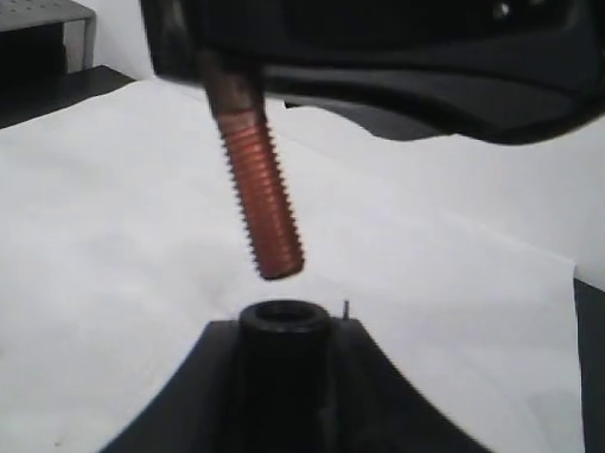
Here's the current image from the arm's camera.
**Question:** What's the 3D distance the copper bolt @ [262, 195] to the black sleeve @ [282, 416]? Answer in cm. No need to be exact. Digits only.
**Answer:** 4

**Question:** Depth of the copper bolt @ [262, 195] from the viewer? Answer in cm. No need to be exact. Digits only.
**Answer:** 11

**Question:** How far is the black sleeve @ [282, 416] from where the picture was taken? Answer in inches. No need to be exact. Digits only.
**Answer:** 4

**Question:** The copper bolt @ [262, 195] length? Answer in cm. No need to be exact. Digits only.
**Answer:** 4

